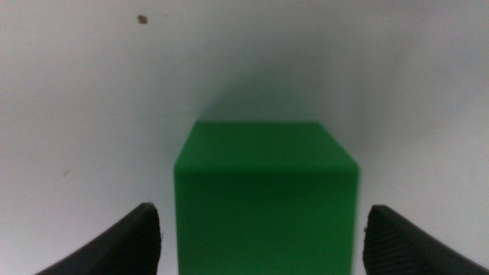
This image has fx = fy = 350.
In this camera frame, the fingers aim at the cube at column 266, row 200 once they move up.
